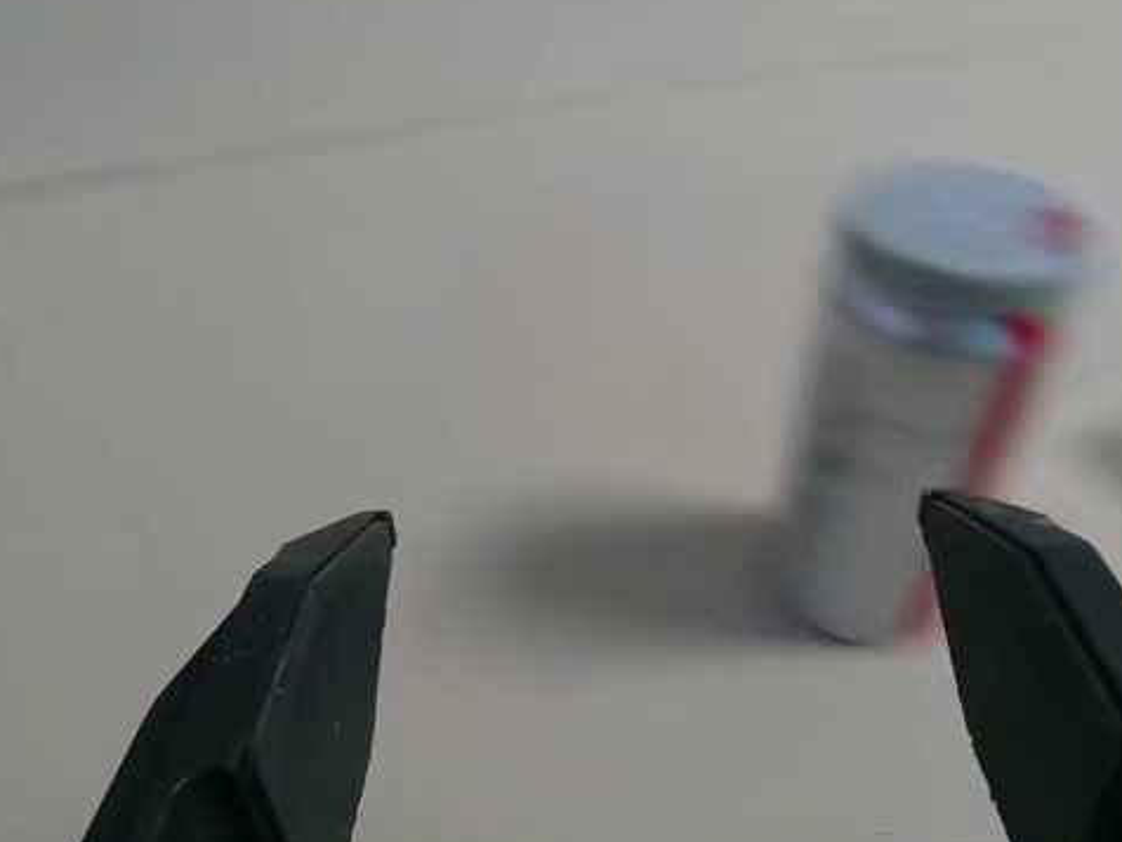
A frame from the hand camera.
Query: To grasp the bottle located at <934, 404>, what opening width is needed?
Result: The bottle located at <934, 404>: about 4 cm.
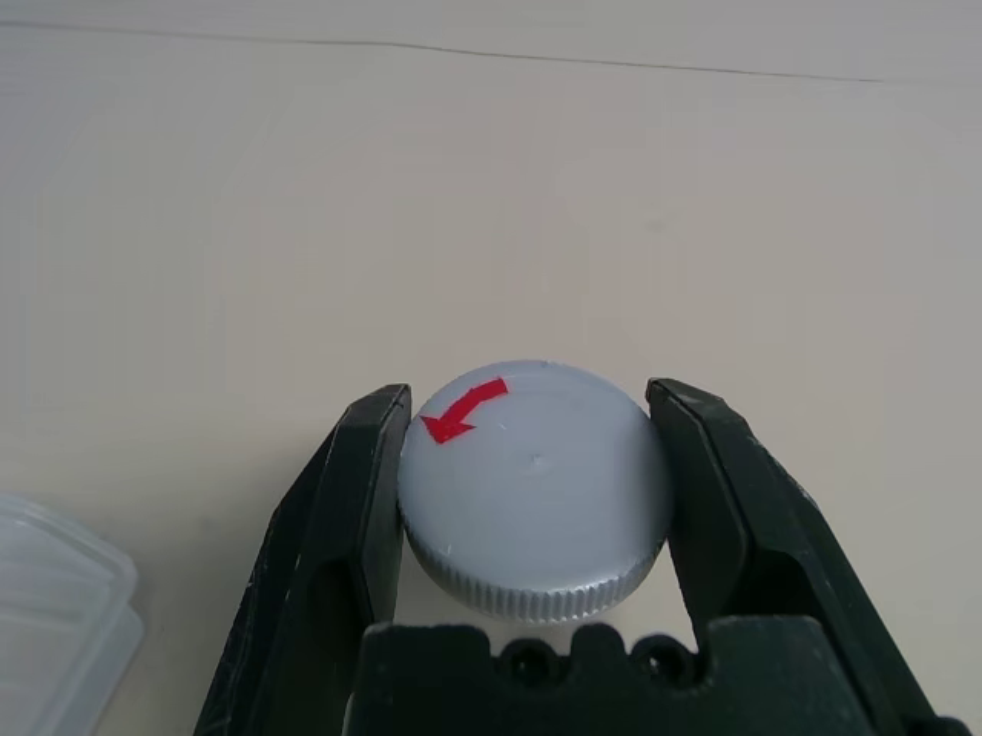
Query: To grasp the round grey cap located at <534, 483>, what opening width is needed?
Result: The round grey cap located at <534, 483>: about 5 cm.
